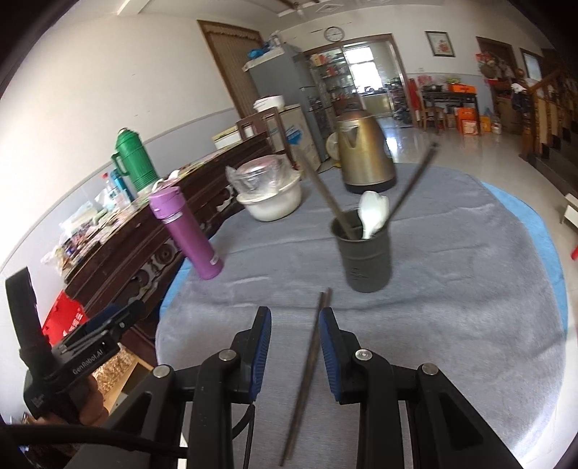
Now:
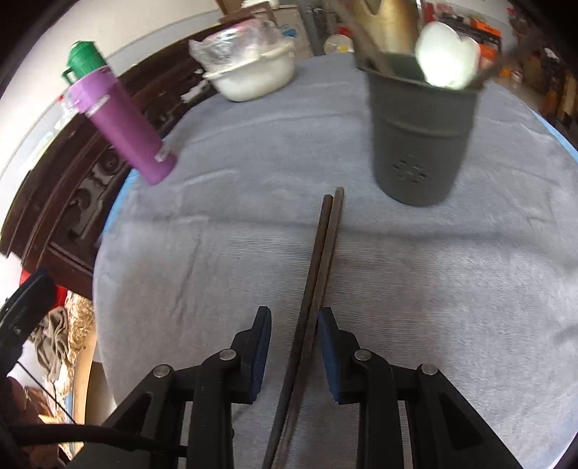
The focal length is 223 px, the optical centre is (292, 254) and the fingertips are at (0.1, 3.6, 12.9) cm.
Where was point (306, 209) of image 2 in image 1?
[310, 300]
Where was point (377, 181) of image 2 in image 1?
[347, 282]
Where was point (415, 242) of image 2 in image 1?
[365, 310]
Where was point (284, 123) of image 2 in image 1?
[297, 245]
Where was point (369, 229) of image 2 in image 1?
[341, 307]
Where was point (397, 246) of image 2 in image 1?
[354, 313]
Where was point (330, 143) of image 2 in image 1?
[323, 260]
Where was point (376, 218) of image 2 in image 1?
[346, 301]
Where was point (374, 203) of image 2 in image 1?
[345, 293]
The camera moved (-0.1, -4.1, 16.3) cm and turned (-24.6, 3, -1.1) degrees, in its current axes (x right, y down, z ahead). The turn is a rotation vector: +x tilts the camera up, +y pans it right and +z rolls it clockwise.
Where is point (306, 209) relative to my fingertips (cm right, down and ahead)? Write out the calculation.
In image 1: (310, 300)
Lens distortion: small
Corrected for the turn = (310, 300) rotated by (24.6, -3, 1.1) degrees = (298, 203)
Disparity in x = 298 − 306 = -8 px, too small to triangulate
Estimated depth ≈ 18.0 cm
Right of the camera = (x − centre x) × depth / focal length = (306 − 292) × 18.0 / 223 = 1.1 cm
Down from the camera = (y − centre y) × depth / focal length = (209 − 254) × 18.0 / 223 = -3.6 cm
Offset = (right, down, depth) − fingertips = (1.1, -3.6, 18.0) − (0.1, 3.6, 12.9) = (1.0, -7.2, 5.1) cm
If I closed now, would that point be between the fingertips? no
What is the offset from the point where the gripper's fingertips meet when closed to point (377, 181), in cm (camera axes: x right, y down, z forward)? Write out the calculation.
In image 1: (347, 282)
Lens distortion: too large to triangulate
Estimated depth ≈ 16.5 cm
Right of the camera ≈ 6.9 cm
Down from the camera ≈ -6.0 cm
Offset = (right, down, depth) − fingertips = (6.9, -6.0, 16.5) − (0.1, 3.6, 12.9) = (6.8, -9.6, 3.6) cm
If I closed now, would that point be between the fingertips? no
